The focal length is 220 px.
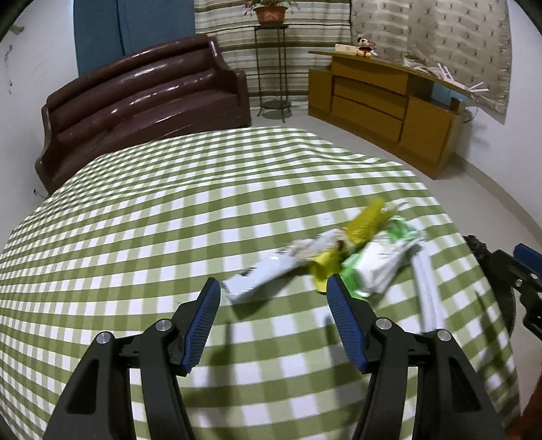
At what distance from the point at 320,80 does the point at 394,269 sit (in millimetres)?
1887

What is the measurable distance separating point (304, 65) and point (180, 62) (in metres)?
1.158

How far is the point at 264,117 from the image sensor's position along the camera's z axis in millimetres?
1917

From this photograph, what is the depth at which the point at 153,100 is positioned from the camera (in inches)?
58.40

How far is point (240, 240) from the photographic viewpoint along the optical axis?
185 millimetres

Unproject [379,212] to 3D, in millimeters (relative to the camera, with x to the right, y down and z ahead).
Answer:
(79, -6, 148)

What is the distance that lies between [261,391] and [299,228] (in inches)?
5.18

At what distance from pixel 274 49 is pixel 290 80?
13.98 inches

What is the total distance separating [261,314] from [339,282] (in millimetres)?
62

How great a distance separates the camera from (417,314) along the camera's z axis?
123 millimetres

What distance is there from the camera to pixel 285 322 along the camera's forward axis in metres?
0.133

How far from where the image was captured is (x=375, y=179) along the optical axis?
0.740 ft

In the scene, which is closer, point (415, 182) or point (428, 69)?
point (415, 182)

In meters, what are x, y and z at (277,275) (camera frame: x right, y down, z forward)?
(0.005, 0.036, 0.143)

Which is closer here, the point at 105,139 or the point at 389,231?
the point at 389,231

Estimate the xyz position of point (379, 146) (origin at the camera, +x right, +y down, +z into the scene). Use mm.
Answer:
(797, -549, 1420)

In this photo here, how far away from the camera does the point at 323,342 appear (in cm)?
12.1

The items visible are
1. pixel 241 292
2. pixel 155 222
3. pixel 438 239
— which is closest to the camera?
pixel 241 292

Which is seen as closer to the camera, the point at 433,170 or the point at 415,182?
the point at 415,182

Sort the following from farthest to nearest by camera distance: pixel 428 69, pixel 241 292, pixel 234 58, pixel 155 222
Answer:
pixel 234 58, pixel 428 69, pixel 155 222, pixel 241 292

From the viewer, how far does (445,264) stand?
0.142 metres

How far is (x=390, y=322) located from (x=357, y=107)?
1711 millimetres

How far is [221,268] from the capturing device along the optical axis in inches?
6.57
